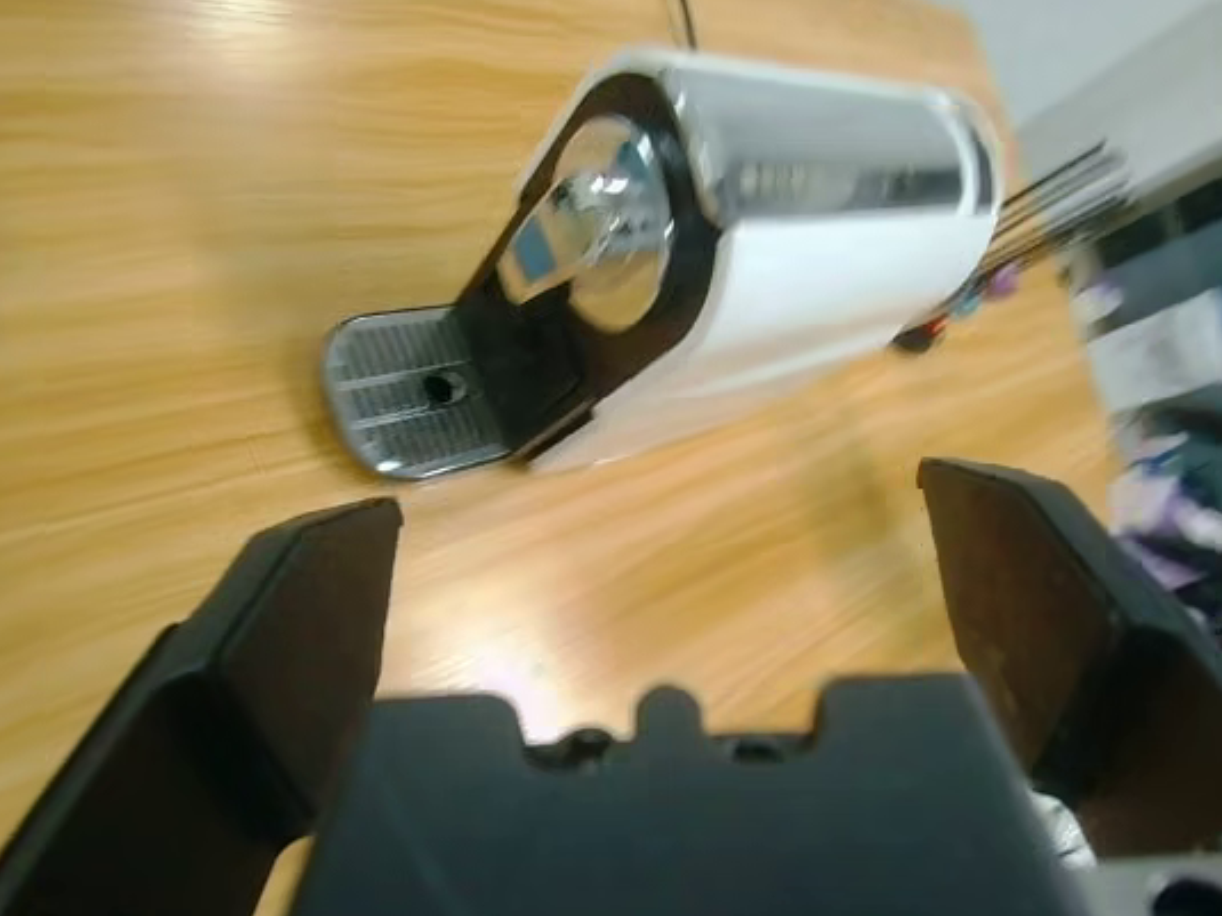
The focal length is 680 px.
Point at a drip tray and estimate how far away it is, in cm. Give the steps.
Location: (405, 387)
Edges: (381, 313), (434, 474)
Size in the image = √((434 - 381)² + (474 - 313)²) = 169 px
Real size ≈ 8.2 cm
Depth = focal length × real size / size in the image = 680 × 8.2 / 169 = 33.0 cm
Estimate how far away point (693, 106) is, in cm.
20.8
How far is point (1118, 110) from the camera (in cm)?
175.6
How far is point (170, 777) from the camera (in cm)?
7.2
